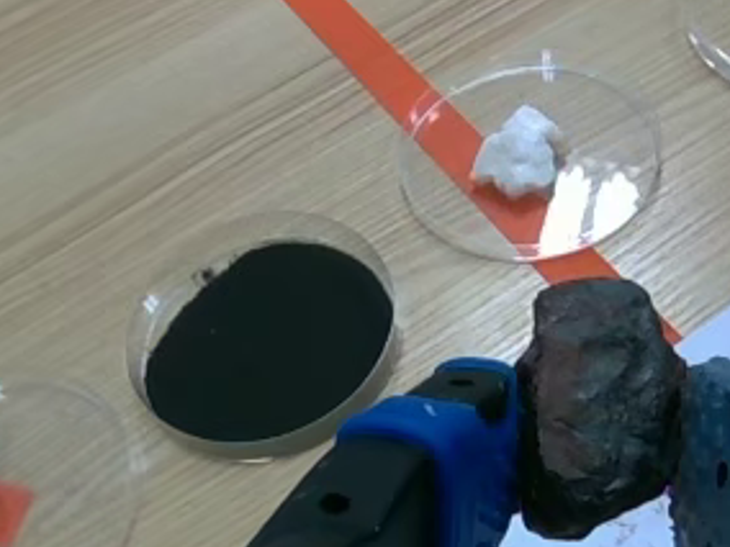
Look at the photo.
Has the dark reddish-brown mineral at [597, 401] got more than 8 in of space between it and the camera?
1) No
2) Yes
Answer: 1) No
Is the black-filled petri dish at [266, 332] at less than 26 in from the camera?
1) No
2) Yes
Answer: 2) Yes
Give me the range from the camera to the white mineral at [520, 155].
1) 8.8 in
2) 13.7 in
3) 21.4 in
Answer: 2) 13.7 in
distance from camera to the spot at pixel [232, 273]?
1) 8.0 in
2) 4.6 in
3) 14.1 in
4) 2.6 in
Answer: 3) 14.1 in
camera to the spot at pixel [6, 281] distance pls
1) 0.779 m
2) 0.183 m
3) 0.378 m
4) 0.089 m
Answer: 3) 0.378 m
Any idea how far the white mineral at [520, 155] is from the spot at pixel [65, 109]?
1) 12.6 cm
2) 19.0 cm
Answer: 2) 19.0 cm
